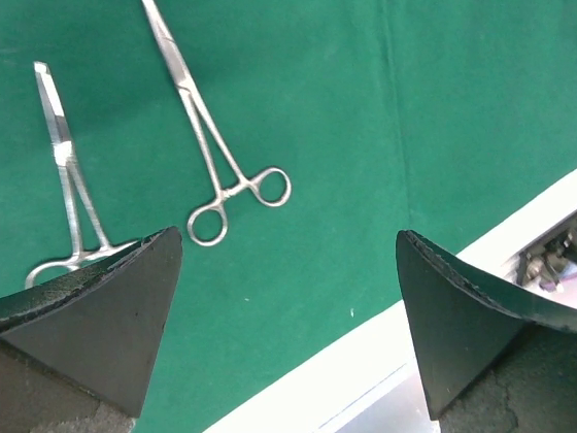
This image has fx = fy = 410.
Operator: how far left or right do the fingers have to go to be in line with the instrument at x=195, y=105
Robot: Probably 5.3 centimetres to the left.
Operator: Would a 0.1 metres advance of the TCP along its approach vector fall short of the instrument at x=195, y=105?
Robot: no
